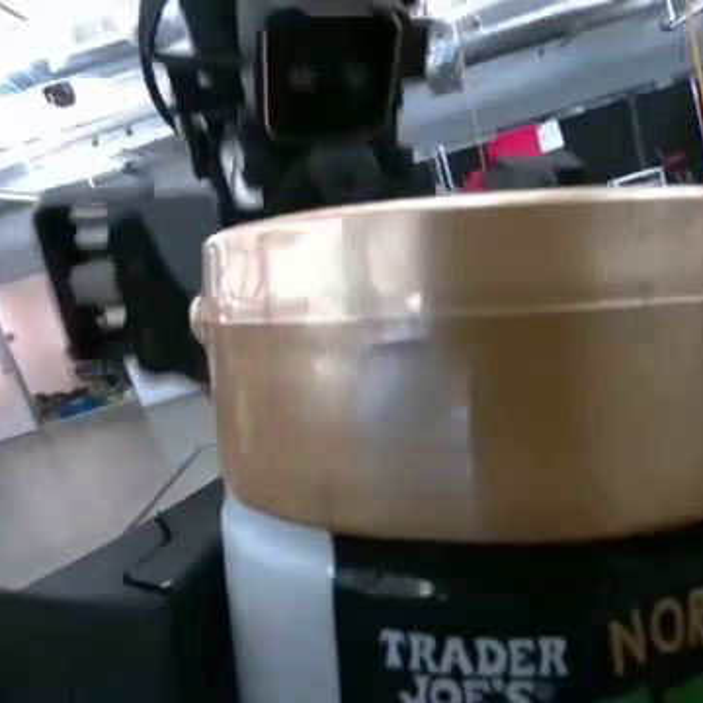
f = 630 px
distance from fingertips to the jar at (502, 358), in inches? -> 2.2 in
